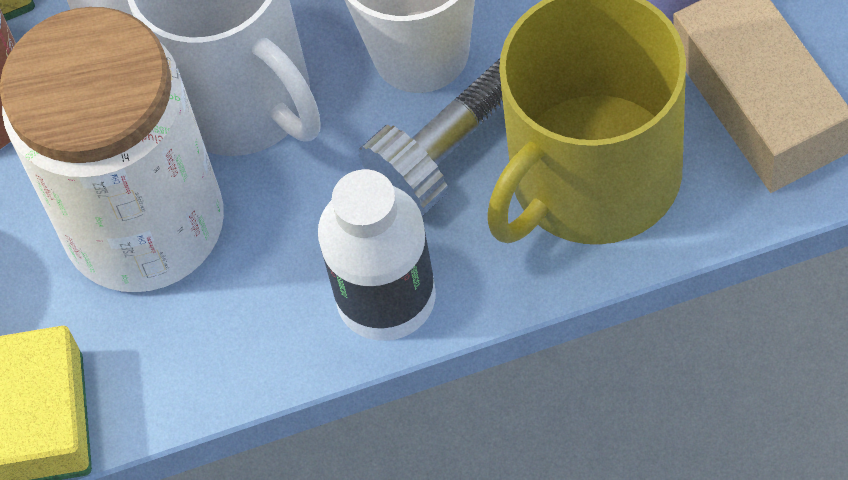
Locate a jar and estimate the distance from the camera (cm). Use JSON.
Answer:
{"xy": [112, 148], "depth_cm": 105.1}

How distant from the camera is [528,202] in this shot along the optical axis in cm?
116.3

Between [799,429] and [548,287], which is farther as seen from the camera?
[799,429]

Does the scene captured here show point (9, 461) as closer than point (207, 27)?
Yes

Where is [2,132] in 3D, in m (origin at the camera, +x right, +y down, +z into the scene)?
(-0.225, -0.057, 1.209)

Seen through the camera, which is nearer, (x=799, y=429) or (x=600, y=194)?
(x=600, y=194)

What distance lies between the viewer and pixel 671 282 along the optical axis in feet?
3.788

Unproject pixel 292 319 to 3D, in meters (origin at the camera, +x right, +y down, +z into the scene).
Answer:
(-0.067, 0.041, 1.162)

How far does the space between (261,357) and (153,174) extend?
0.126m

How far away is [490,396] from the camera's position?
201.0 cm

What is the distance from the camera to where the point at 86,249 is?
113.6cm

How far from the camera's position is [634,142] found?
1.081 metres

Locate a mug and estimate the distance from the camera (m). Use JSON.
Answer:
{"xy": [237, 69], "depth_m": 1.137}

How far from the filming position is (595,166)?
1.094 m

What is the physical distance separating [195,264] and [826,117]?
13.03 inches

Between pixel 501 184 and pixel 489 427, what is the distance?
0.925 meters

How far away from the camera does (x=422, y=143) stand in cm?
116.5

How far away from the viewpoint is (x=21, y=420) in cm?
111.2

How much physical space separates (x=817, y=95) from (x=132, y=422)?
38.4cm
